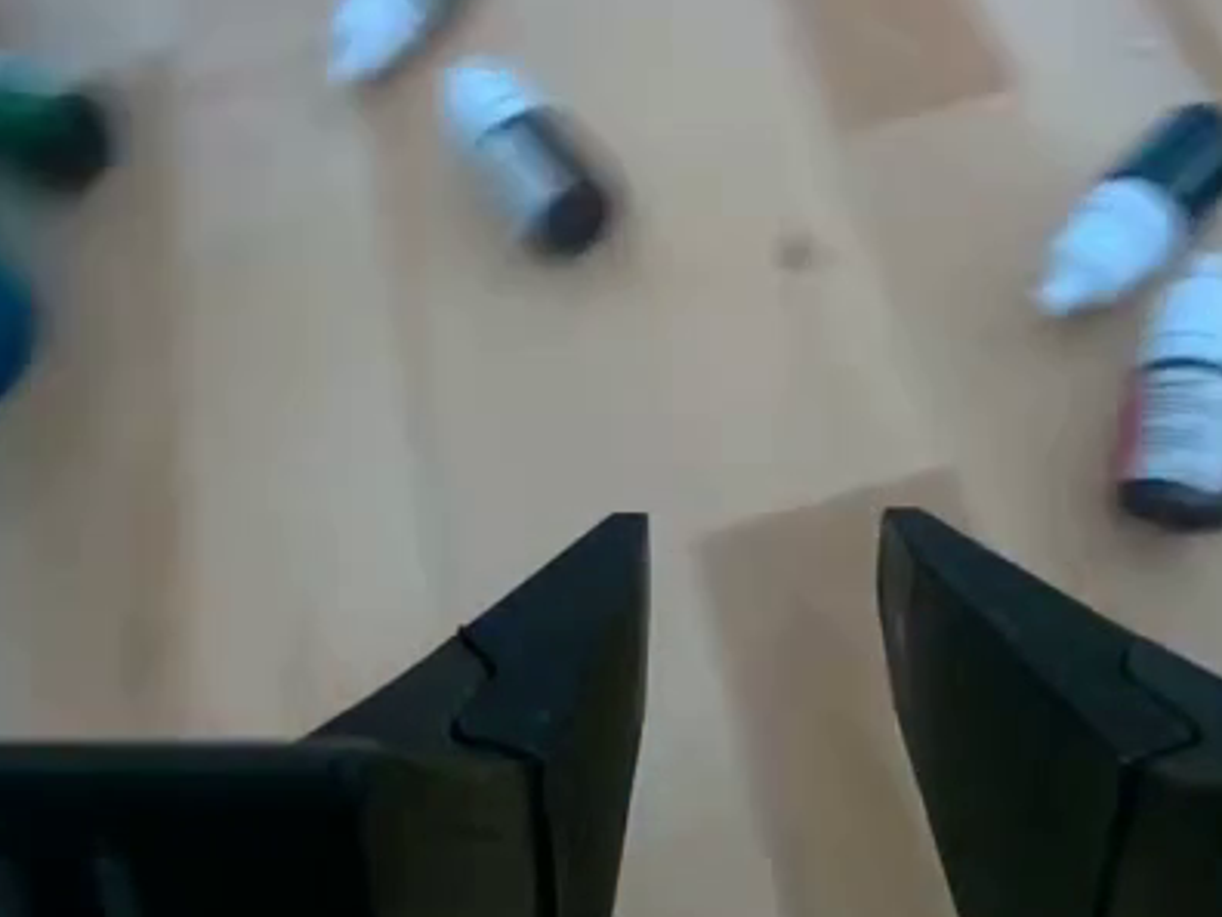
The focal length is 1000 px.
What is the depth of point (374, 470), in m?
0.181
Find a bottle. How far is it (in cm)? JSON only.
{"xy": [1155, 196], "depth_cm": 17.2}
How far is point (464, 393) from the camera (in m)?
0.186
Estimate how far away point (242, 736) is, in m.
0.163
